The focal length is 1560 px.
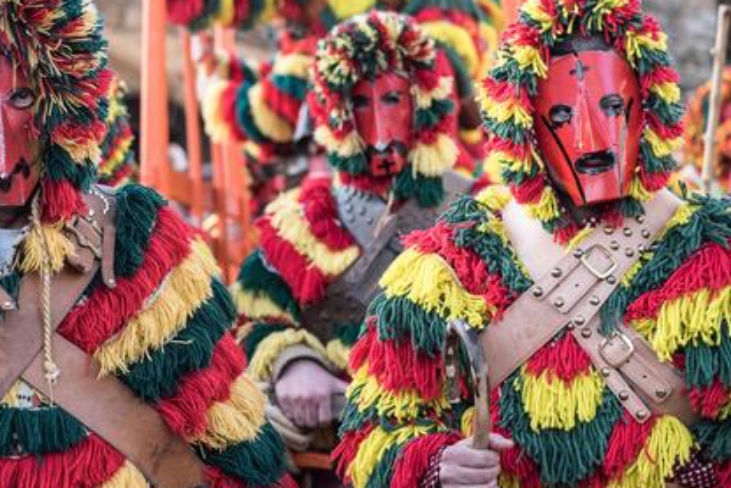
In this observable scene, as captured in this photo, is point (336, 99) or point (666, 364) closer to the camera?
point (666, 364)

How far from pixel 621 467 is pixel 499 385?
10.9 inches

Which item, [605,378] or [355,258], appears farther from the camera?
[355,258]

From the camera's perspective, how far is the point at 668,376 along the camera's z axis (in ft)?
9.68

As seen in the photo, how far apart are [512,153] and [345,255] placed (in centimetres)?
136

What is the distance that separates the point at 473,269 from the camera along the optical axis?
3101 millimetres

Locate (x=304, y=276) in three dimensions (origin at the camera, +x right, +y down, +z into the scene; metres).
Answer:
(-0.17, 0.09, 4.42)

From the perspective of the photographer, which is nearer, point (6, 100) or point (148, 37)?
point (6, 100)

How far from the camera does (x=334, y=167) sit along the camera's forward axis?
464 cm

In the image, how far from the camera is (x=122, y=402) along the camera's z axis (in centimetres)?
296

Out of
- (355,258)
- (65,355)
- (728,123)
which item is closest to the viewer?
(65,355)

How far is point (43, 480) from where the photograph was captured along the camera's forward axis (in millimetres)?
2820

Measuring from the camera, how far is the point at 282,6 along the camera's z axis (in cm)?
659

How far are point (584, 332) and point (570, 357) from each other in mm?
58

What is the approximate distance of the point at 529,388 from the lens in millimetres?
2972

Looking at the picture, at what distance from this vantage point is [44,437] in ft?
9.36

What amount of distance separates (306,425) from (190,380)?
130cm

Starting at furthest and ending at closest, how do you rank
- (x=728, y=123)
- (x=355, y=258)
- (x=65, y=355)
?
(x=728, y=123) > (x=355, y=258) > (x=65, y=355)

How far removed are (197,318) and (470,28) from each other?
331 cm

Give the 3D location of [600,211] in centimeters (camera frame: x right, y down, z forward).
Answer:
(46, -6, 310)

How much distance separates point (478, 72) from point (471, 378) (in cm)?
350

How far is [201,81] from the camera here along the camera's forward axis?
295 inches

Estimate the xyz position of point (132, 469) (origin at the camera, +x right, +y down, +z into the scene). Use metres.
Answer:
(-0.44, 0.43, 2.93)
